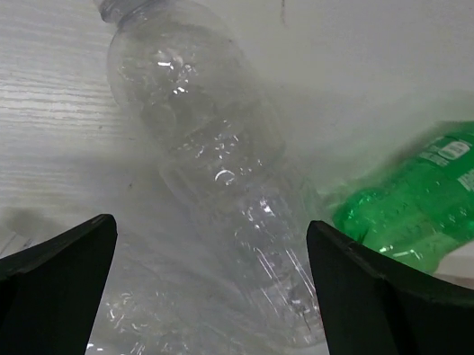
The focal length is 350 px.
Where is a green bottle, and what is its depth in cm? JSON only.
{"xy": [446, 194], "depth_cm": 18.7}
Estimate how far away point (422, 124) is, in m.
0.23
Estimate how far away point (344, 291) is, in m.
0.10
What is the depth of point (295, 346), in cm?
24.4
